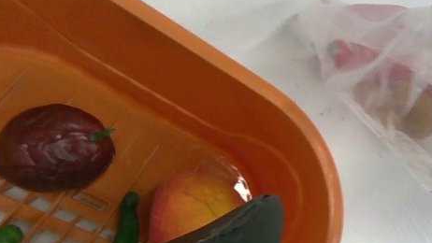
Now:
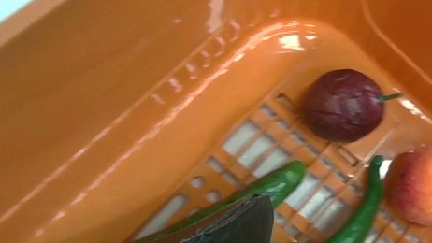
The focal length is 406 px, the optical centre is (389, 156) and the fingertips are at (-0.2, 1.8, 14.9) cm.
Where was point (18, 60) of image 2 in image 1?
out of view
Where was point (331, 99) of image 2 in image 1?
[19, 149]
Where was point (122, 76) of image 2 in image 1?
out of view
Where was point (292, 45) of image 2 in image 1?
out of view
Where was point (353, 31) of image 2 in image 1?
[67, 56]
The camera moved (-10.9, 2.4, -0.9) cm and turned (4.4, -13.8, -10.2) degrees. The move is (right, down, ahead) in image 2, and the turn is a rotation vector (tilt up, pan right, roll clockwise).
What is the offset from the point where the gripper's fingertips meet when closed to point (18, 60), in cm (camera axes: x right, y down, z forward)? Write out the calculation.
Same point in image 1: out of view, so can't triangulate
Depth by eye ≈ 17.0 cm
Right of the camera ≈ -15.8 cm
Down from the camera ≈ -4.1 cm
Offset = (right, down, depth) − fingertips = (-15.8, -4.1, 17.0) − (-0.2, 1.8, 14.9) = (-15.6, -5.9, 2.1) cm
Between the fingers? no
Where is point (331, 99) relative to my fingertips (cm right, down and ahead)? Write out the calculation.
Same point in image 1: (19, 149)
Lens distortion: small
With the camera's turn undone = (19, 149) rotated by (-4.4, 13.8, 10.2) degrees = (172, 132)
Disparity in x = 172 − 331 = -159 px
Pixels from centre = 172 − 389 = -217 px
Depth = (focal length × move right − pixels from centre × move ahead) / disparity = (406 × (-10.9) − (-217) × (-0.9)) / (-159) = (-4425.4 − 195.3) / (-159) = -4620.7 / (-159) = 29.1 cm
Right of the camera = (x − centre x) × depth / focal length = (331 − 389) × 29.1 / 406 = -4.2 cm
Down from the camera = (y − centre y) × depth / focal length = (99 − 156) × 29.1 / 406 = -4.1 cm
Offset = (right, down, depth) − fingertips = (-4.2, -4.1, 29.1) − (-0.2, 1.8, 14.9) = (-4.0, -5.9, 14.2) cm
Between the fingers? no
